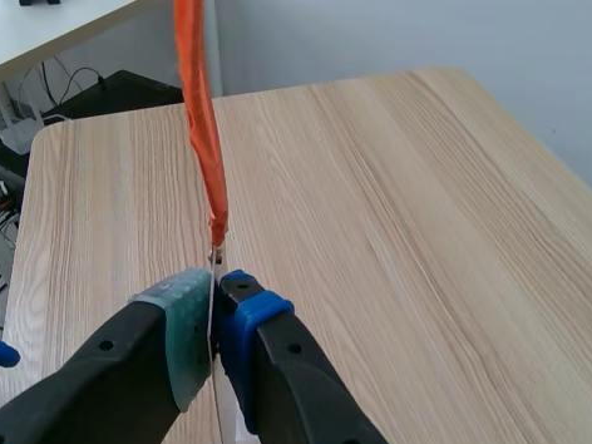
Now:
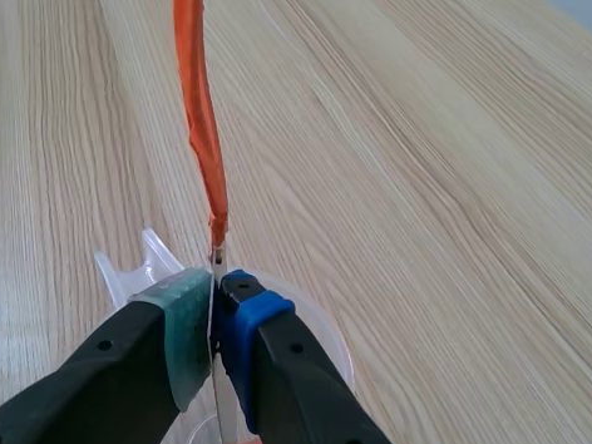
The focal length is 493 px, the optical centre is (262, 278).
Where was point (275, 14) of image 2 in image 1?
[340, 161]
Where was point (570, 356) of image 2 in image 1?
out of view
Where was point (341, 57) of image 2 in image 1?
[392, 208]
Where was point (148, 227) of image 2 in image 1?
hidden
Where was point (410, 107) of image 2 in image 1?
[446, 261]
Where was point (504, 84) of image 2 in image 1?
[527, 247]
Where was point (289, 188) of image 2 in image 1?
[343, 327]
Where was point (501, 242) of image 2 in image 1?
[510, 394]
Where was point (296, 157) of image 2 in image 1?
[350, 299]
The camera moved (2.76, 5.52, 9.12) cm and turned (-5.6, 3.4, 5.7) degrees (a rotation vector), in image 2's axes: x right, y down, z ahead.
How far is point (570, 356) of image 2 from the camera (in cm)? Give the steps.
Match in image 1: out of view, so can't triangulate
Depth by eye ~ 25.4 cm
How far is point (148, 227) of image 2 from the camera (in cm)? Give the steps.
Match in image 1: hidden, so can't triangulate
Depth by eye ~ 31.9 cm
